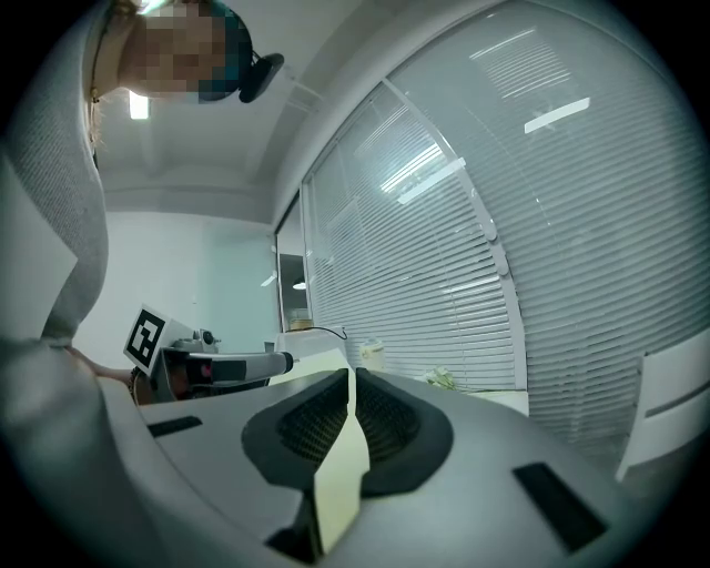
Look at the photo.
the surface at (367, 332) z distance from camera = 771 mm
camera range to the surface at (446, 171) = 482 mm
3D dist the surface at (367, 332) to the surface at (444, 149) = 829 mm
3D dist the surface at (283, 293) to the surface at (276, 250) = 592 mm
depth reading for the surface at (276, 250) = 2042 mm
